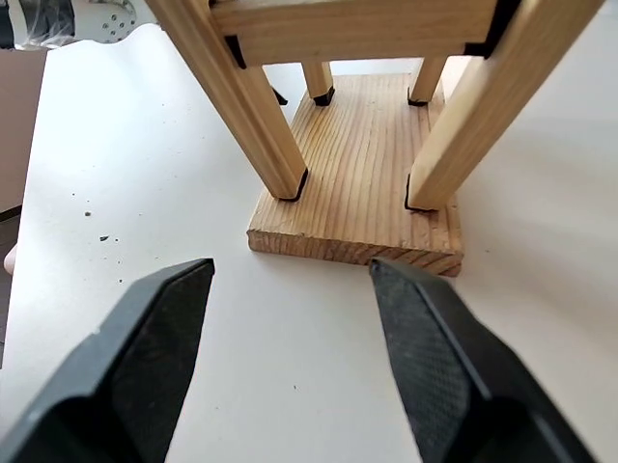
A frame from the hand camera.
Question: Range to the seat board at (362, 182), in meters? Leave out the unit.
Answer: 0.20

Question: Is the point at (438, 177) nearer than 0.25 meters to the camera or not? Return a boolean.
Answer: True

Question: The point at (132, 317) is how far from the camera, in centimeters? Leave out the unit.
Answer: 6

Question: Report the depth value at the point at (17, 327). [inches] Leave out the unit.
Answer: 8

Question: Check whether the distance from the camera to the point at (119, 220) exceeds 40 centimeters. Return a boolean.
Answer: False

